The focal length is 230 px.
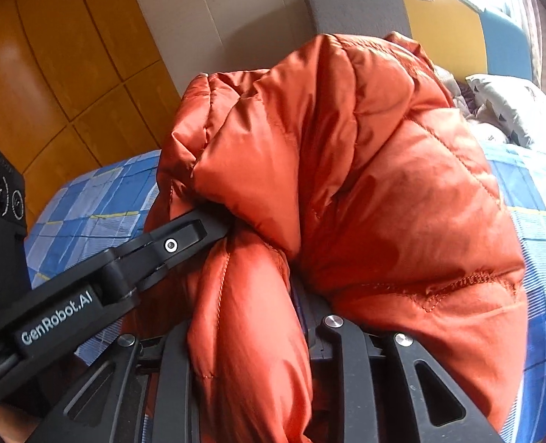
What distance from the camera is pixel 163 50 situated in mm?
1015

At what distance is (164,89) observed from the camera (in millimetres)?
1113

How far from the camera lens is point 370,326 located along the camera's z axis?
82mm

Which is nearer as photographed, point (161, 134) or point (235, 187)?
point (235, 187)

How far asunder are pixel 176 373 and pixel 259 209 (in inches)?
2.75

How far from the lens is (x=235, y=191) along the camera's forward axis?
0.305ft

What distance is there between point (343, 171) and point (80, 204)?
0.603m

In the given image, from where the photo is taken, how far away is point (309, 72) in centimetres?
9.4

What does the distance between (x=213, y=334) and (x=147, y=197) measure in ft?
1.119

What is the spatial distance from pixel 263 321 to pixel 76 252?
1.436 ft

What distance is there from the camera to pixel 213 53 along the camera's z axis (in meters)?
1.024

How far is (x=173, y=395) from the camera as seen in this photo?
47 mm

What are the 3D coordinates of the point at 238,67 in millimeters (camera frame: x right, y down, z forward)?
(-182, -851, 1078)

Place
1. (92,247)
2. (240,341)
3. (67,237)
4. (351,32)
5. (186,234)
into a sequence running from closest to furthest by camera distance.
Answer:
(240,341) < (186,234) < (92,247) < (67,237) < (351,32)

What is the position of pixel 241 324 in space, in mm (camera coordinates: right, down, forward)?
(-10, 33, 68)

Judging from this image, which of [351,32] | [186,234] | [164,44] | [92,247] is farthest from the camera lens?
[164,44]

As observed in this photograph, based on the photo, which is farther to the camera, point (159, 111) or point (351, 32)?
point (159, 111)

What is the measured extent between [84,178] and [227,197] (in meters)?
0.719

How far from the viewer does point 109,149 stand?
82.6 cm

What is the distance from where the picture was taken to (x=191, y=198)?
0.343 feet

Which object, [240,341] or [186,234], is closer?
[240,341]

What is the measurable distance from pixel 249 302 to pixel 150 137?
1278mm

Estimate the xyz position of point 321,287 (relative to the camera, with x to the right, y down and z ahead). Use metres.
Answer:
(0.023, 0.031, 0.105)
